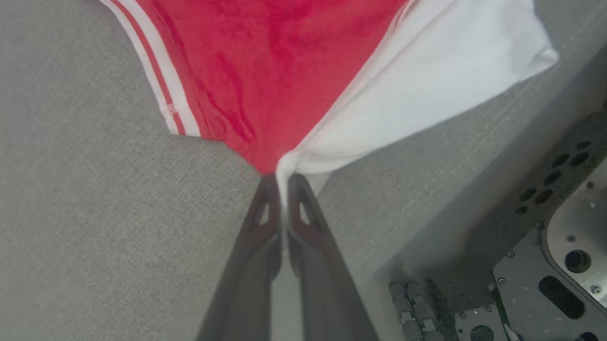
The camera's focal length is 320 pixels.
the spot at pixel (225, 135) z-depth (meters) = 0.184
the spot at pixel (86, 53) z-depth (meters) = 0.192
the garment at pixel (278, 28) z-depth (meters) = 0.173
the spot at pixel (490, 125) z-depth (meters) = 0.184
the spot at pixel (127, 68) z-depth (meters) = 0.189
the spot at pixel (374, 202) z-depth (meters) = 0.193
